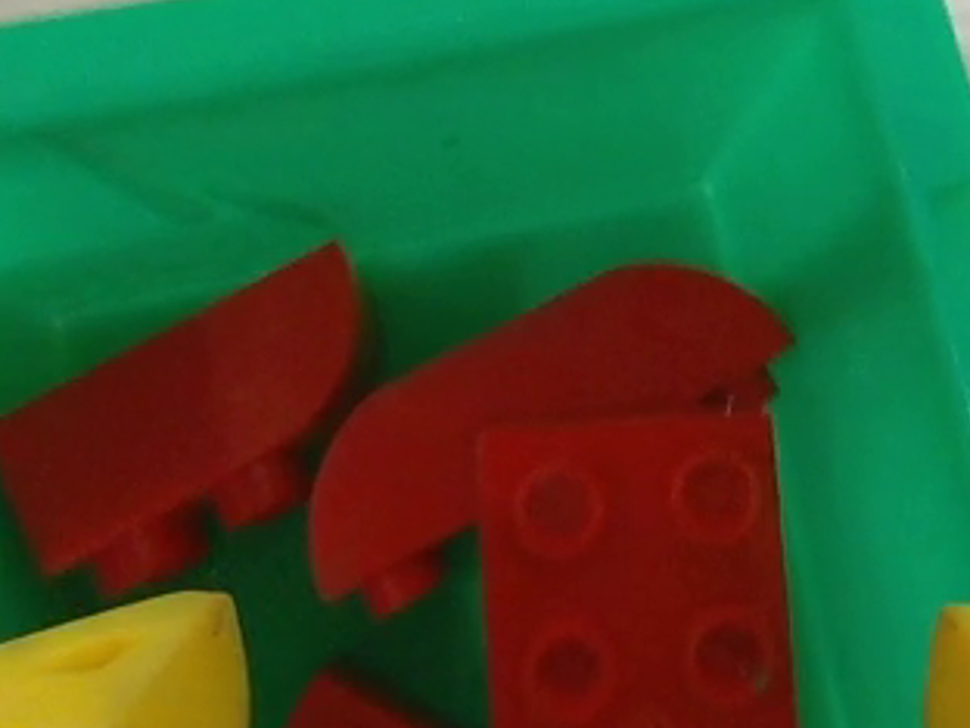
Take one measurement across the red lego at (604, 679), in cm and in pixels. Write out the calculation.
True span ≈ 3.0 cm
Opposite edges: (492, 686), (790, 668)
Span in the image = √((790 - 492)² + (686 - 668)²) = 299 px
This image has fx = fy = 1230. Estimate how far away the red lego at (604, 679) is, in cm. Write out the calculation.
Depth = focal length · true span / span in the image = 1230 · 3.0 / 299 = 12.3 cm
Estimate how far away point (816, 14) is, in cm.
12.0
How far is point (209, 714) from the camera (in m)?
0.09
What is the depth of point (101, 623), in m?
0.09
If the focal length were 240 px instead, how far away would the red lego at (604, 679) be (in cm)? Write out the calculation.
Depth = focal length · true span / span in the image = 240 · 3.0 / 299 = 2.4 cm
